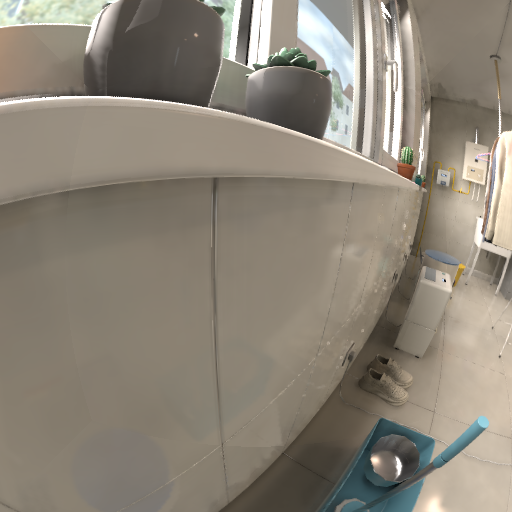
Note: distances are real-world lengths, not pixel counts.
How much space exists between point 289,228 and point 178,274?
0.140 metres

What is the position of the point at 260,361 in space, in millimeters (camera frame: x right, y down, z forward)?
(6, 143, 309)

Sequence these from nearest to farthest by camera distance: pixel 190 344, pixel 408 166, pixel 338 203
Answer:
pixel 190 344 < pixel 338 203 < pixel 408 166

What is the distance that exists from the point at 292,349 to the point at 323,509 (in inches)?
22.50

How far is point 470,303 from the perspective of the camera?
187.4 centimetres

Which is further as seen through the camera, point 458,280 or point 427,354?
point 458,280

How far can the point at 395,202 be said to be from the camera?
0.819 metres

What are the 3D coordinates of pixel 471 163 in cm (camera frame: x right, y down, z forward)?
(290.0, -124.5, 218.3)

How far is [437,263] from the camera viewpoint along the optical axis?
155.4cm

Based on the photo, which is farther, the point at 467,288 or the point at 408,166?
the point at 467,288

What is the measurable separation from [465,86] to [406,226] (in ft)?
7.833

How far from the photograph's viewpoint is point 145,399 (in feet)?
0.560

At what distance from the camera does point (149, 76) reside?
0.078 metres

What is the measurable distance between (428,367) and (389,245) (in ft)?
3.079

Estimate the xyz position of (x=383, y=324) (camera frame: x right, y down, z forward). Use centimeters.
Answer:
(96.6, 51.9, 161.7)

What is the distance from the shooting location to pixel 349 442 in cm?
77.9

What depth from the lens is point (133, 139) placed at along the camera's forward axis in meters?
0.064

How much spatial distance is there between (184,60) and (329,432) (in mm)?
1205

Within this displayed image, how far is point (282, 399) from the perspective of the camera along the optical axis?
44.9 centimetres

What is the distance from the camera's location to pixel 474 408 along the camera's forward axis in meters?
0.777

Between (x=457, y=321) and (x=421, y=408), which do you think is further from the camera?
(x=457, y=321)

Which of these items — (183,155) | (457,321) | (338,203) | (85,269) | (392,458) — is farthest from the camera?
(457,321)

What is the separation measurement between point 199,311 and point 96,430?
145 millimetres
